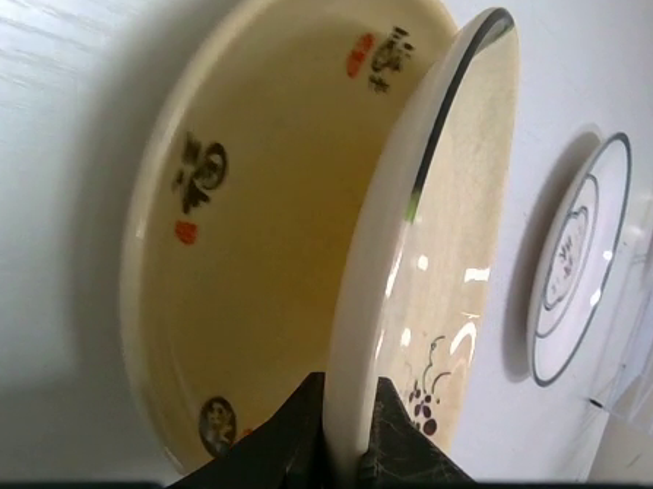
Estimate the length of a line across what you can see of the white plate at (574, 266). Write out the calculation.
Actual size ≈ 17.2 cm
Edges: (540, 384), (611, 138)
Apparent size = √((611 - 540)² + (384 - 138)²) = 256 px
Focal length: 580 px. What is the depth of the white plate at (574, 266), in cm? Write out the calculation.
Distance = focal length × actual size / apparent size = 580 × 17.2 / 256 = 39.0 cm
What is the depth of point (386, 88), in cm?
17.3
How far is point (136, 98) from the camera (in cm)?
11.6
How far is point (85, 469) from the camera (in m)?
0.133
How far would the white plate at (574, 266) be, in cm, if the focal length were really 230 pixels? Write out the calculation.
Distance = focal length × actual size / apparent size = 230 × 17.2 / 256 = 15.5 cm
